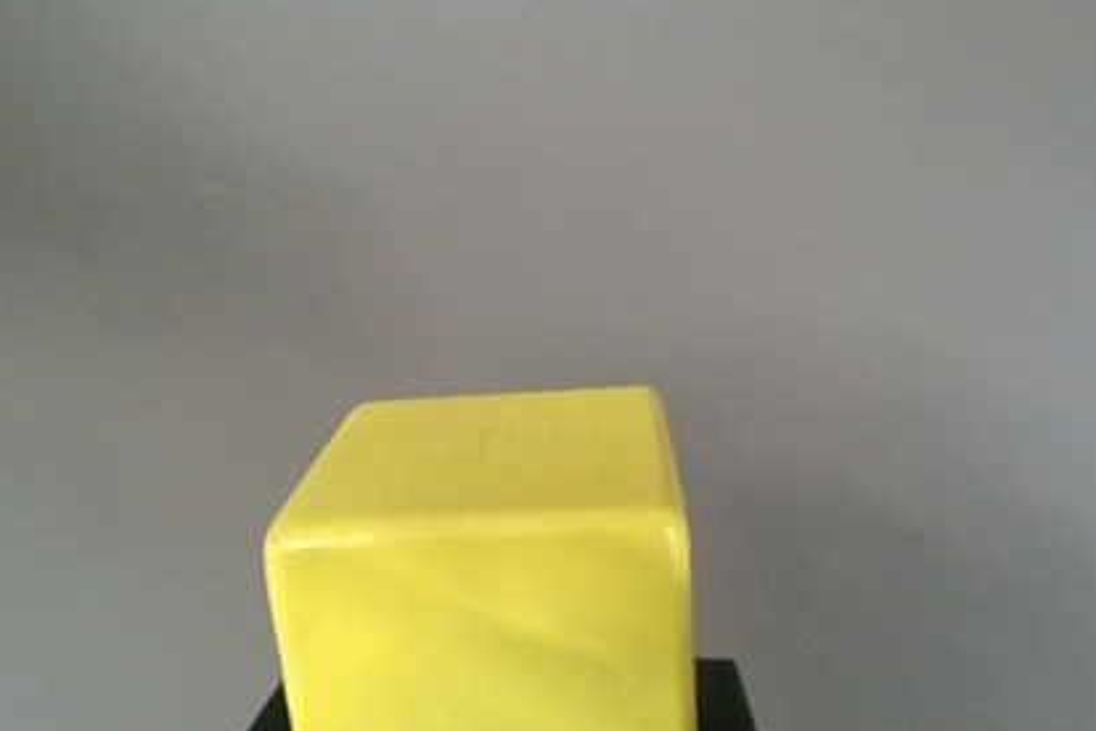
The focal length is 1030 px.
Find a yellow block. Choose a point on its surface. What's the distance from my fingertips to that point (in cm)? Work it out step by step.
Where the fingertips would meet: at (524, 713), depth ≈ 16.4 cm
Yellow block: at (483, 554), depth ≈ 11.7 cm
Forward = object depth − fingertip depth = 11.7 − 16.4 = -4.7 cm
Right of the fingertips ≈ -0.2 cm
Down from the fingertips ≈ -3.5 cm
Straight-line distance = √(forward² + right² + down²) = √((-4.7)² + (-0.2)² + (-3.5)²) = 5.9 cm
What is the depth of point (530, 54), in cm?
30.0
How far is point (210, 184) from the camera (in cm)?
31.7
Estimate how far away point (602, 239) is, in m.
0.31
